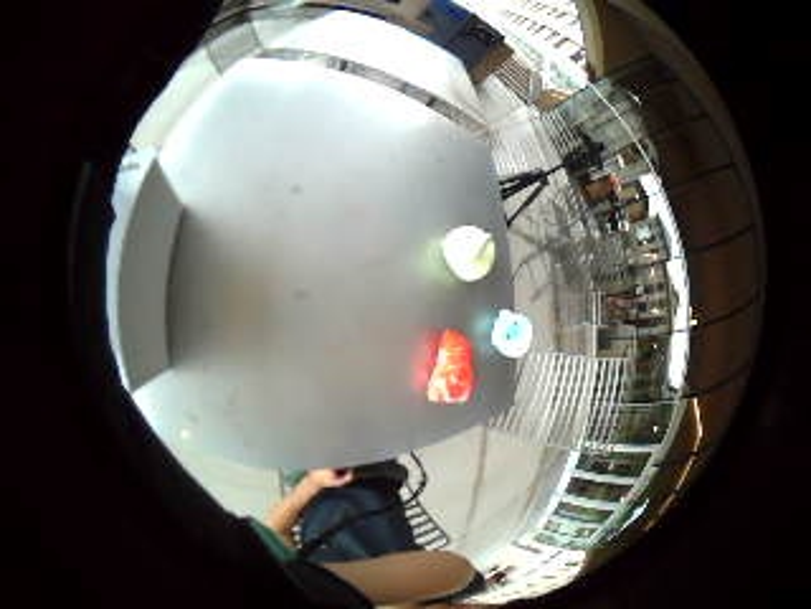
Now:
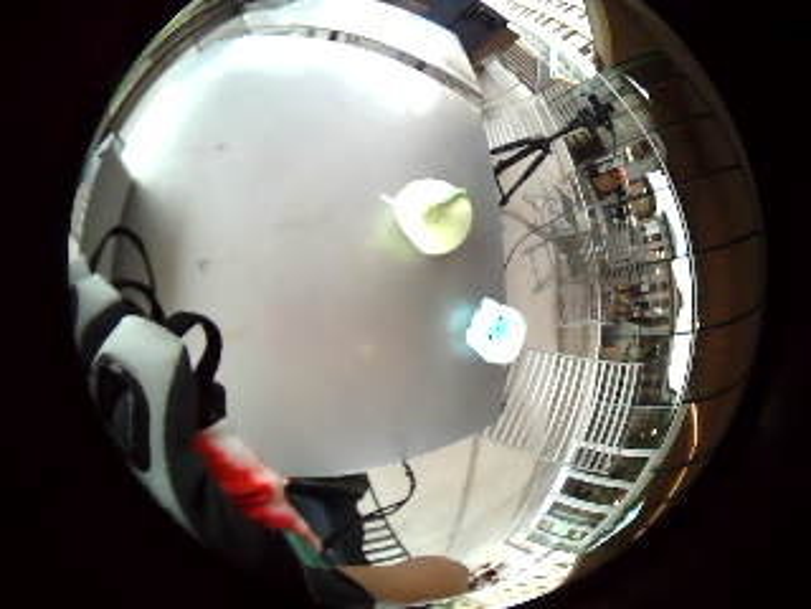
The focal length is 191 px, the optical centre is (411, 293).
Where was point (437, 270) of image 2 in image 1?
[468, 289]
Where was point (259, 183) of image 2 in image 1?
[346, 226]
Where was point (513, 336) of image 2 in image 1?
[524, 337]
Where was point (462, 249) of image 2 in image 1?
[485, 274]
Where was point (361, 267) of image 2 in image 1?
[423, 291]
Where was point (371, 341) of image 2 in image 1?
[430, 342]
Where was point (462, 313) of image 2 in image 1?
[485, 320]
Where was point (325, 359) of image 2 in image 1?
[401, 357]
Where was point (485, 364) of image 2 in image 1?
[504, 358]
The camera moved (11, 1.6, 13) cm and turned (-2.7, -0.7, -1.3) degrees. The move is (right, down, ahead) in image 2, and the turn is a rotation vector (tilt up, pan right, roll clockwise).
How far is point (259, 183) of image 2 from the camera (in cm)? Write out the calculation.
Same point in image 1: (346, 226)
Lens distortion: too large to triangulate
Depth ≈ 21.1 cm
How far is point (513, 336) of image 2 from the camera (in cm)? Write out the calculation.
Same point in image 1: (524, 337)
Lens distortion: too large to triangulate
Depth ≈ 34.5 cm
